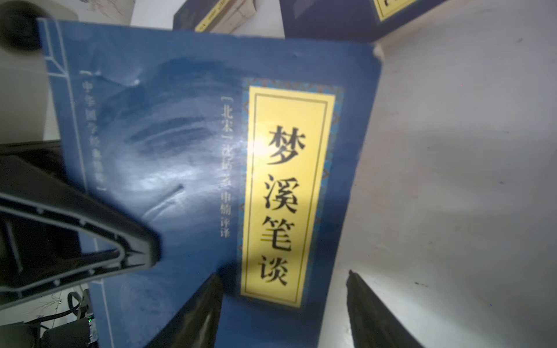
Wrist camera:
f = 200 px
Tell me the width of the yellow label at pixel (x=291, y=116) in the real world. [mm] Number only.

30

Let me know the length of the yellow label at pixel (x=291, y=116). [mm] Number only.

89

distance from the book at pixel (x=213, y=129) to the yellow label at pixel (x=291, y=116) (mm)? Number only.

31

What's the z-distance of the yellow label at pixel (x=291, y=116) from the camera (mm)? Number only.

71

